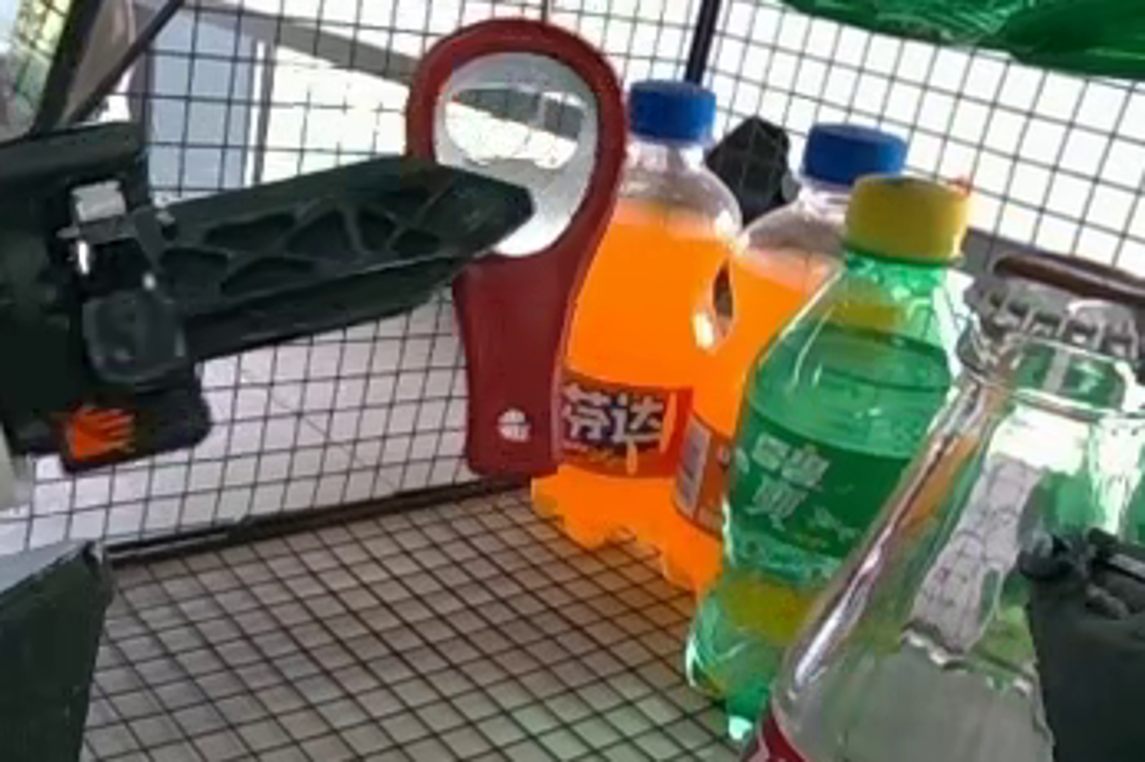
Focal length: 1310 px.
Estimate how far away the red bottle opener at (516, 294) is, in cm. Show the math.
True size ~ 10.0 cm
Endpoints: (516, 21), (516, 476)
Size in pixels = 476 - 21 = 455 px
Depth = focal length * true size / size in pixels = 1310 * 10.0 / 455 = 28.8 cm
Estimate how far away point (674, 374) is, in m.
0.432
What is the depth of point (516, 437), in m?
0.296
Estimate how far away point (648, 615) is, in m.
0.423
